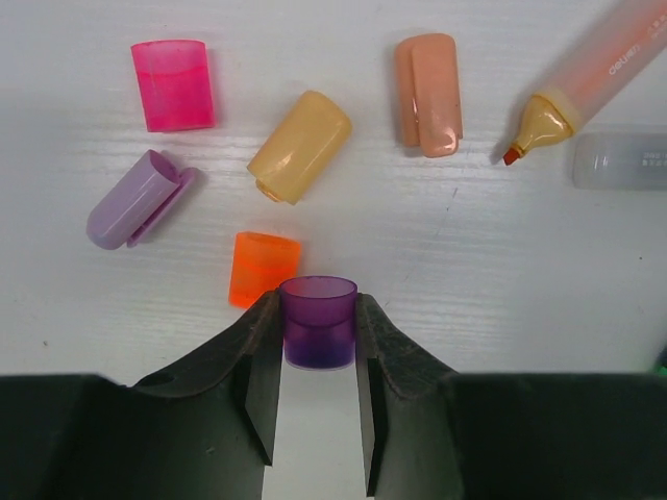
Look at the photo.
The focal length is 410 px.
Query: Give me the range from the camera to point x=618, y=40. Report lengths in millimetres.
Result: About 151 millimetres
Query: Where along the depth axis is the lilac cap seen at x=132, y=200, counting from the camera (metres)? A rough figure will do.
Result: About 0.15 metres
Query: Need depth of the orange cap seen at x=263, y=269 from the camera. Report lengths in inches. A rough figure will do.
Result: About 7 inches
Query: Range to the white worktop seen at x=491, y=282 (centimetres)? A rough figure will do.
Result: About 18 centimetres
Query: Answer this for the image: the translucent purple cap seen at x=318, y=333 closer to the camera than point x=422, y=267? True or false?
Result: True
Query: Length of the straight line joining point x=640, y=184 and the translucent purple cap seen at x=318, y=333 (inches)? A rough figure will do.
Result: About 6 inches
